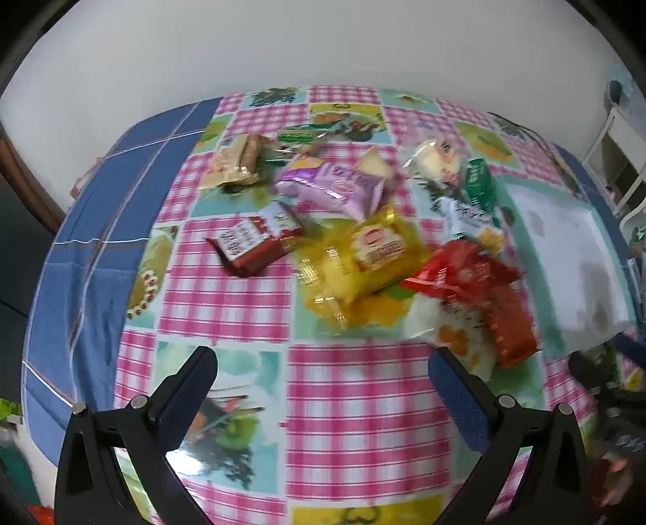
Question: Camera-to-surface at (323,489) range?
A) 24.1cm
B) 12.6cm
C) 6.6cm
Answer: B)

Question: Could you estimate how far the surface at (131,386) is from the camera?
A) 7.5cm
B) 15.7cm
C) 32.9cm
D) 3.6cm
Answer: B)

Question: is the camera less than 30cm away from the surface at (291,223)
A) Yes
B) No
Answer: A)

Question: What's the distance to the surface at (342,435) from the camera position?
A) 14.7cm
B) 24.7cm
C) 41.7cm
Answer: A)

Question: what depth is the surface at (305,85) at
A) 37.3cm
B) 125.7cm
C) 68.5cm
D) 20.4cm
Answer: A)

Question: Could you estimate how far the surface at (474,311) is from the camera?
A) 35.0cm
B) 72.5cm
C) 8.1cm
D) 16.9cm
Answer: D)

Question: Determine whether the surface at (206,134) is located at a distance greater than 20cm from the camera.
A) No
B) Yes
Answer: B)

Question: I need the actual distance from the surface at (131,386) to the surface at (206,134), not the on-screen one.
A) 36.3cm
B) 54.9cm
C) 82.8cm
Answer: A)

